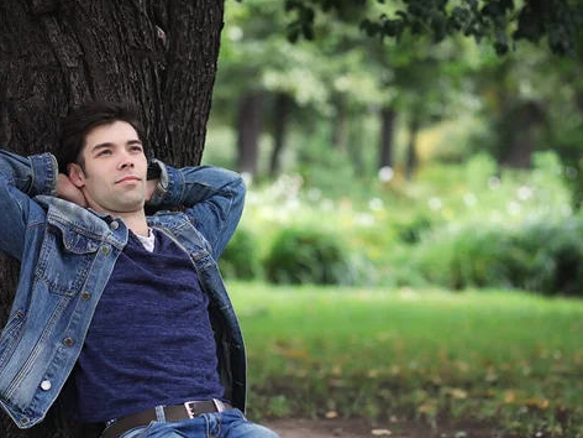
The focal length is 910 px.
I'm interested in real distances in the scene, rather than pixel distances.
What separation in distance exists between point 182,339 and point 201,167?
2.87 ft

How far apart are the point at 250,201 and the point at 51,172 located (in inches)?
453

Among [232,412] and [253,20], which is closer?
[232,412]

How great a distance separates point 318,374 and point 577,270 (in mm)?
7248

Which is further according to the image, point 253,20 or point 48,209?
point 253,20

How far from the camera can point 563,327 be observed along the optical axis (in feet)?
30.9

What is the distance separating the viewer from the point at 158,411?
3067mm

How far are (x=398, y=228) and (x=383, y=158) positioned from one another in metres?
13.1

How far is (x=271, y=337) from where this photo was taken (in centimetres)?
838

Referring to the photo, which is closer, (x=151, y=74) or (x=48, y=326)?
(x=48, y=326)

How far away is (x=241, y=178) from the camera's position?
384cm

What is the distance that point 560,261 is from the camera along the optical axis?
12869 millimetres

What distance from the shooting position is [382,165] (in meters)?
27.9

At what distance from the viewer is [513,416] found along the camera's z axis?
206 inches

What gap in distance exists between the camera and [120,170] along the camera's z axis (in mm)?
3305

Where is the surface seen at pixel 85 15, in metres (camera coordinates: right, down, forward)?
(-0.81, -0.80, 3.59)

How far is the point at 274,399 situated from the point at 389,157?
2294cm

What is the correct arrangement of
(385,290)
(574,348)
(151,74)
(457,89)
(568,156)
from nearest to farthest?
(151,74) → (574,348) → (568,156) → (385,290) → (457,89)

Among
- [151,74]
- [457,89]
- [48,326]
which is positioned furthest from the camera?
[457,89]

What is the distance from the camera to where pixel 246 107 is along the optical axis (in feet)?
81.2

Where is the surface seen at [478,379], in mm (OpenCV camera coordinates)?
(1366, 1167, 6613)

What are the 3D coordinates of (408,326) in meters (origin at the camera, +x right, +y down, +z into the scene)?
(1.20, 1.09, 9.28)

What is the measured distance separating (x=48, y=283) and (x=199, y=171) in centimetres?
89
